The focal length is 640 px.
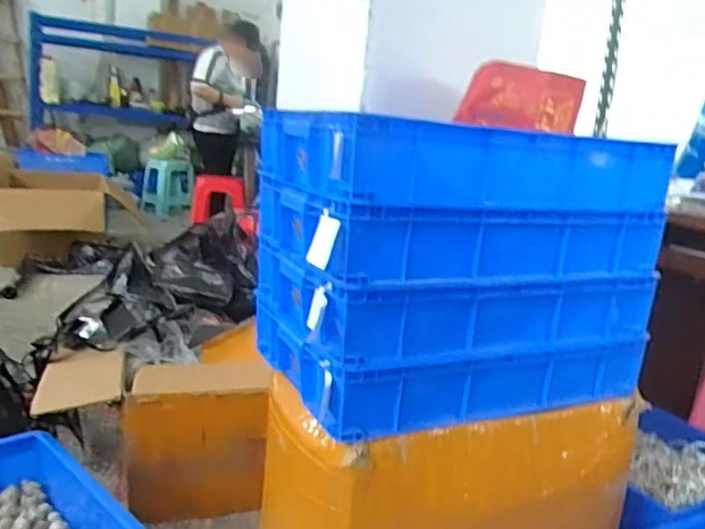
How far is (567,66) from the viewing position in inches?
75.80

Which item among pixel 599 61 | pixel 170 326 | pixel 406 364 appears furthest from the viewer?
pixel 599 61

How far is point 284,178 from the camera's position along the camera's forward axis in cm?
101.9

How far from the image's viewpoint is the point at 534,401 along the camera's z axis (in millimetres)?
998

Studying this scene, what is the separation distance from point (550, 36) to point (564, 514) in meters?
1.445

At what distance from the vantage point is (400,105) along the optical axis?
127.8 cm

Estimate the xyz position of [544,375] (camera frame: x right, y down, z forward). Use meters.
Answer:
(0.304, 0.175, 0.994)

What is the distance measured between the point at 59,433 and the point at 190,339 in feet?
1.262

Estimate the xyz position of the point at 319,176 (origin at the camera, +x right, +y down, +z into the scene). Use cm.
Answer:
(-4.7, -12.7, 92.4)

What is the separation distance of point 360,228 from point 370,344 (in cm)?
16.1

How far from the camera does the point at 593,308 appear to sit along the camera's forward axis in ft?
3.278

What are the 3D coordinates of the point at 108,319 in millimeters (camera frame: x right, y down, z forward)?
(-612, 138, 1634)

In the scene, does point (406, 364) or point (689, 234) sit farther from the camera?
point (689, 234)

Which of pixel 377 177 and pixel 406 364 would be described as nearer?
pixel 377 177

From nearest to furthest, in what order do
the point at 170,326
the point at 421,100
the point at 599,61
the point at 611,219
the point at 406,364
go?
the point at 406,364 < the point at 611,219 < the point at 421,100 < the point at 170,326 < the point at 599,61

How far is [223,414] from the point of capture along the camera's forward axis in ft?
4.411

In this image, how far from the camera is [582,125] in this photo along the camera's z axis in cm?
197.6

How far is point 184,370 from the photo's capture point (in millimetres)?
1513

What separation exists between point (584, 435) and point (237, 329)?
0.944 meters

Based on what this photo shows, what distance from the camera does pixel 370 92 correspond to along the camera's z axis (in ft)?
4.062

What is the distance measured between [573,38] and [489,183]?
1.293 m

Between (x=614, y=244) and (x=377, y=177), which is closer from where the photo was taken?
(x=377, y=177)

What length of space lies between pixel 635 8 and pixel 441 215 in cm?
146.2
